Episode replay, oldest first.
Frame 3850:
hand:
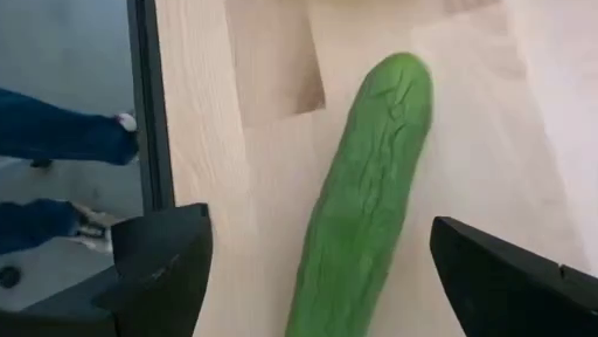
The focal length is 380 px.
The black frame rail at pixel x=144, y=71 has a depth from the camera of nine inches.
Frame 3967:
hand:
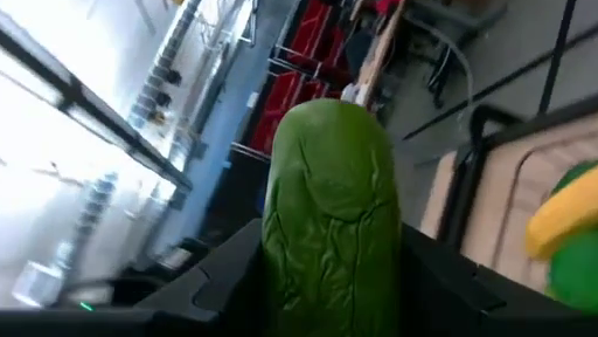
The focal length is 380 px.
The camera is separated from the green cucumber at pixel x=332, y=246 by three inches.
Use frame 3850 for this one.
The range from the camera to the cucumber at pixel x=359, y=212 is six inches.
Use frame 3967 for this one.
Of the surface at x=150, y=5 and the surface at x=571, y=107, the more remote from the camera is the surface at x=150, y=5.
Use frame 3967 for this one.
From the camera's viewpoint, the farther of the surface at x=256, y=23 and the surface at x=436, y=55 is the surface at x=256, y=23.
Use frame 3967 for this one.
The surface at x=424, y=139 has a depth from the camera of one hundred thirty-three inches.
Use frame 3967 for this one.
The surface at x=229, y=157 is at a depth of one hundred eighty-eight inches.
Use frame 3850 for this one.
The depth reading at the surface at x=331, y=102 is eight inches.
